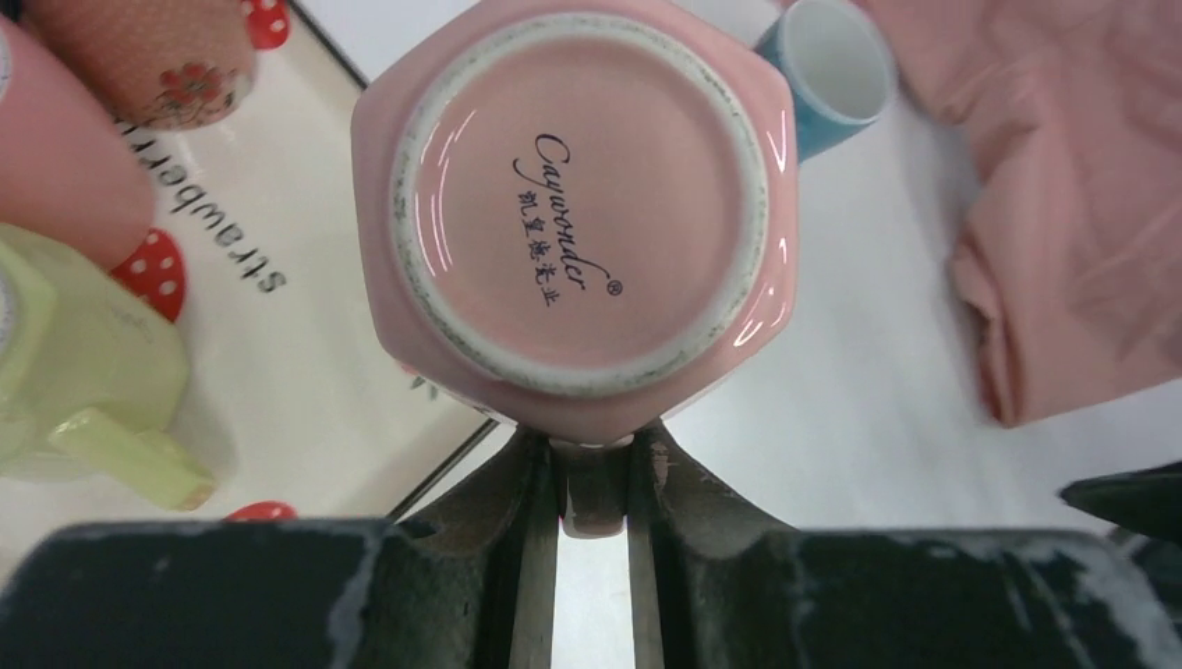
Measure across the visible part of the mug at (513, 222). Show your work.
Physical size ~ 6.5 cm
Endpoints: (358, 222), (796, 222)
Apparent size = 796 - 358 = 438 px
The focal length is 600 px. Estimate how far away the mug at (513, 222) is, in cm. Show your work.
Distance from the camera = focal length * physical size / apparent size = 600 * 6.5 / 438 = 8.9 cm
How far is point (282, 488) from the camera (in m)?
0.276
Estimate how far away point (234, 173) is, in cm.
29.6
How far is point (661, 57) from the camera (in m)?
0.085
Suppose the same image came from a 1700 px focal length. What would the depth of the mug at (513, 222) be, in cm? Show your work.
Distance from the camera = focal length * physical size / apparent size = 1700 * 6.5 / 438 = 25.2 cm
